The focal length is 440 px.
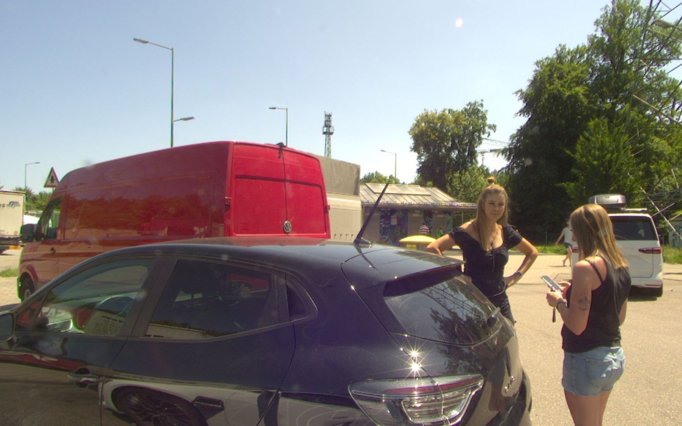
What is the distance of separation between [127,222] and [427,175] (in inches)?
2341

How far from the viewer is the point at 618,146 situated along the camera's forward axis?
1235 inches

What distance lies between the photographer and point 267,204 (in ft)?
17.6

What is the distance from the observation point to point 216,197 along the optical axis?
505 centimetres

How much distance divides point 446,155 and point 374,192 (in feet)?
116

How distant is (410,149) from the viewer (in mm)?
69123

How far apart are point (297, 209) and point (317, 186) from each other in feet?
1.95

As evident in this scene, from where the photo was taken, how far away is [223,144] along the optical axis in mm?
5162

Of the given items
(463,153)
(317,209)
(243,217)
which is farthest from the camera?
(463,153)

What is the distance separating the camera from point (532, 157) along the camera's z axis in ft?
186

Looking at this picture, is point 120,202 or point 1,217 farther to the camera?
point 1,217

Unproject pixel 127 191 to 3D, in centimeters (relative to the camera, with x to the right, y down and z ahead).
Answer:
(-293, -28, 628)

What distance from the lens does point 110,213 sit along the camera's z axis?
6484 millimetres

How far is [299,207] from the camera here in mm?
5776

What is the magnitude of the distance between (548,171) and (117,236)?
49.1 meters

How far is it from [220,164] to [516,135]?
56082mm

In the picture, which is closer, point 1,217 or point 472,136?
point 1,217

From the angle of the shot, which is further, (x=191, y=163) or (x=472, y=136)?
(x=472, y=136)

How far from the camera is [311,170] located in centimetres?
605

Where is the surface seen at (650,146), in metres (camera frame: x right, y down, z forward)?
(29.64, -6.09, 41.56)

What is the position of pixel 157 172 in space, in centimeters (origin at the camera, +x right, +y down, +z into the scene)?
(-235, -50, 586)

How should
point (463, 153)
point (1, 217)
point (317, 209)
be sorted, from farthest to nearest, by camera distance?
point (463, 153) → point (1, 217) → point (317, 209)

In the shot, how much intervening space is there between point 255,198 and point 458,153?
211ft
